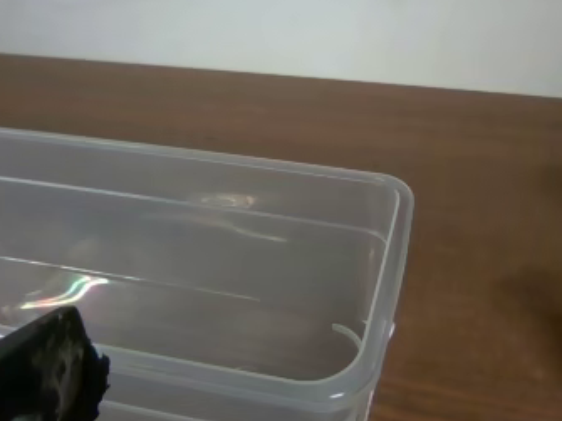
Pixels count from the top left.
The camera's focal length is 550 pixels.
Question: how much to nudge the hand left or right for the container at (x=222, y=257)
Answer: Left: 7.7 centimeters.

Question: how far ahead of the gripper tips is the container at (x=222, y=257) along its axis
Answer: Approximately 19.2 centimeters.

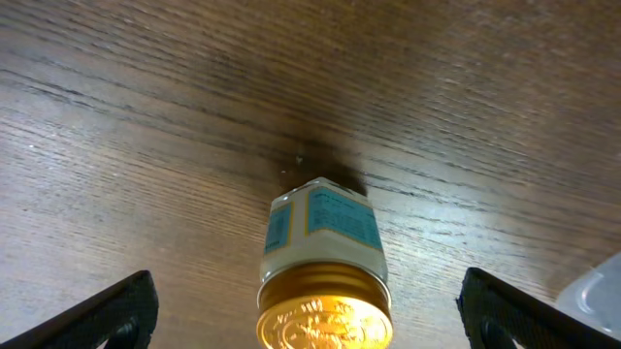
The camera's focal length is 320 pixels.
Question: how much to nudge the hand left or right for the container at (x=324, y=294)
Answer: Right: 0.4 centimeters.

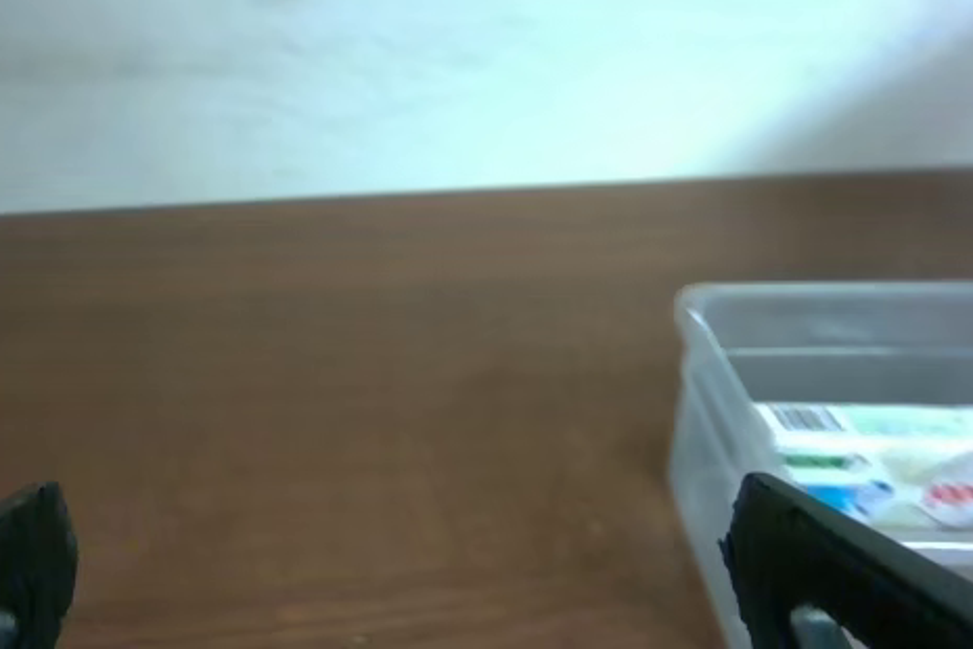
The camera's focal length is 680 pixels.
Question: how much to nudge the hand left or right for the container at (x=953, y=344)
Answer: Right: 23.1 centimeters.

